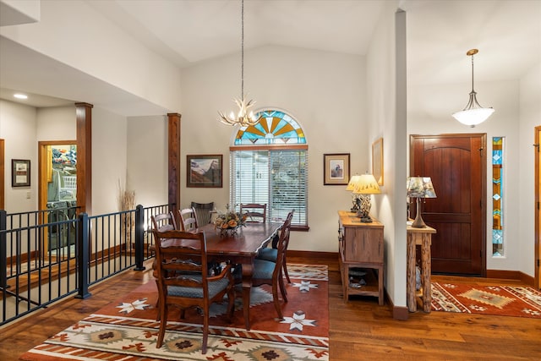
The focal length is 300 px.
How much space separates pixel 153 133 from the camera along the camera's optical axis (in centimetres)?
579

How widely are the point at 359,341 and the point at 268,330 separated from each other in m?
0.82

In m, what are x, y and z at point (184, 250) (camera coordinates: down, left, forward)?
(0.55, 0.67, 2.30)

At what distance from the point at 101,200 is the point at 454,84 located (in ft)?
20.0

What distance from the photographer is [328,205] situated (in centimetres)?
523

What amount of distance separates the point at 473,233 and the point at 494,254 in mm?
398

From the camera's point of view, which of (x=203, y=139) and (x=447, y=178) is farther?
(x=203, y=139)

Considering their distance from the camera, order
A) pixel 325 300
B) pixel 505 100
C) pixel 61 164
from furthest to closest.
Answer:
pixel 61 164 > pixel 505 100 > pixel 325 300

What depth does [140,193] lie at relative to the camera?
5.80 metres

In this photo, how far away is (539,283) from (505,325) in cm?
151

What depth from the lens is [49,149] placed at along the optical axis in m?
5.76

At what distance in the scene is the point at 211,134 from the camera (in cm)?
565

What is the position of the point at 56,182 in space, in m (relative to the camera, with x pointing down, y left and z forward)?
(0.03, 4.27, 5.89)

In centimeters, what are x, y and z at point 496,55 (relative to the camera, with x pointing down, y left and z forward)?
(-149, -269, 352)

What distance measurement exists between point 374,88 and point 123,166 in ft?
15.7

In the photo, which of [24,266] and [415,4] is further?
[24,266]

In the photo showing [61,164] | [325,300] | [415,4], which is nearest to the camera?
[415,4]

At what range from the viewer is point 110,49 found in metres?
3.90

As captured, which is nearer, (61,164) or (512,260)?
(512,260)

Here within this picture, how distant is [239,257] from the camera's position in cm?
266

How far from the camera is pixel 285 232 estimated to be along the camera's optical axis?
3.02 m

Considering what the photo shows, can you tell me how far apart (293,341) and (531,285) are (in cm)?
358

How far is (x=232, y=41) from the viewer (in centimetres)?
500
